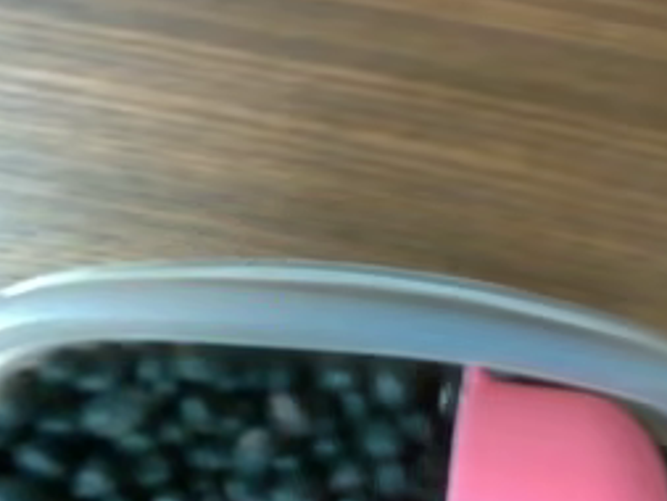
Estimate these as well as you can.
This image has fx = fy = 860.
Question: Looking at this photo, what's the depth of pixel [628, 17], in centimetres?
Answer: About 19.6 cm from the camera.

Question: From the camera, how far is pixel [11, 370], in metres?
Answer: Estimated at 0.148 m.

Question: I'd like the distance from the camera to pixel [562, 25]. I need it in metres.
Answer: I'd say 0.198 m.

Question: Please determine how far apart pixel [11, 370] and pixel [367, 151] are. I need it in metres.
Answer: Best guess: 0.093 m.

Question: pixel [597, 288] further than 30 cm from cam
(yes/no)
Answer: No

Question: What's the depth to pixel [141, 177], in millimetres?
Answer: Maybe 210 mm.

